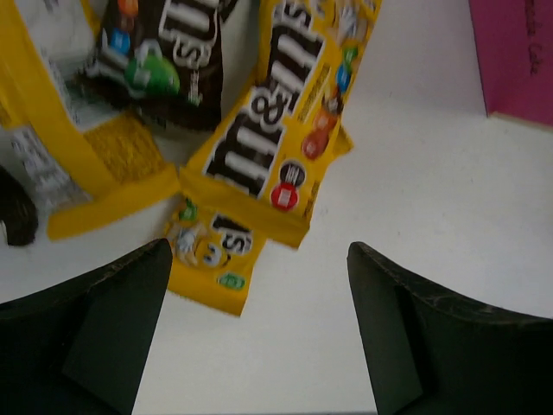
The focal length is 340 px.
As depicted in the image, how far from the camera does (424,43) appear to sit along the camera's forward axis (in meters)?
0.188

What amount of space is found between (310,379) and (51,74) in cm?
29.1

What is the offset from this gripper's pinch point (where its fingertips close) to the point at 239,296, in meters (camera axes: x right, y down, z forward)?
(-0.012, 0.033, 0.048)

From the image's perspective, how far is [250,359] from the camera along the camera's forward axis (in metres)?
0.267

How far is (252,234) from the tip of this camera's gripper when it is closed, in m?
0.035

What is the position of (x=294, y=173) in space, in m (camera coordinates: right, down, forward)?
(0.011, -0.017, 0.152)

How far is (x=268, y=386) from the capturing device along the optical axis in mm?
289

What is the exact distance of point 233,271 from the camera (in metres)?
0.187

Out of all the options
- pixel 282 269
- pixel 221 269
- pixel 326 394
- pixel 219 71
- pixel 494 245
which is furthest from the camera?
pixel 326 394

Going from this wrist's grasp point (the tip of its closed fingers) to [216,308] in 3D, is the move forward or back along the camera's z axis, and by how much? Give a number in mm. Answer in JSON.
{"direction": "forward", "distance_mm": 45}

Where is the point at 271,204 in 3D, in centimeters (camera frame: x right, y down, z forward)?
(0.1, -0.3, 15.0)

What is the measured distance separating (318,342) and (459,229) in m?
0.145

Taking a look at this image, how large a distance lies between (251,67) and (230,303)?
12.9 cm

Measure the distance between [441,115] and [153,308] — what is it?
0.653ft

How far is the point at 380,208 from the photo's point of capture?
0.766 ft

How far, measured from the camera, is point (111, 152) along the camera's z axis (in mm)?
142

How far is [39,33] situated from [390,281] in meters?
0.151

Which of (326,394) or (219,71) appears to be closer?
(219,71)

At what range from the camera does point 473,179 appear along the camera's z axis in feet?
0.800

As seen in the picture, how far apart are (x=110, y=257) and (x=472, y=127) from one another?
0.243 meters

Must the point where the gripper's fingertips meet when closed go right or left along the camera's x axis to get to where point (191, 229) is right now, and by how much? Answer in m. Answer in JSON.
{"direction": "left", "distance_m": 0.036}

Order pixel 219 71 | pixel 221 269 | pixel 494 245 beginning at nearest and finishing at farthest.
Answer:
pixel 219 71 → pixel 221 269 → pixel 494 245

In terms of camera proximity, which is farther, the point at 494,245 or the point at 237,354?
the point at 494,245

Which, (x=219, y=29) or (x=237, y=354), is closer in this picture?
(x=219, y=29)

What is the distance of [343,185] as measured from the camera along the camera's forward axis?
217 mm

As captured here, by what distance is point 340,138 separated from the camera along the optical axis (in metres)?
0.173

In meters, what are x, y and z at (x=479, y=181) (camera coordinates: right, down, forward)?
(0.154, -0.021, 0.247)
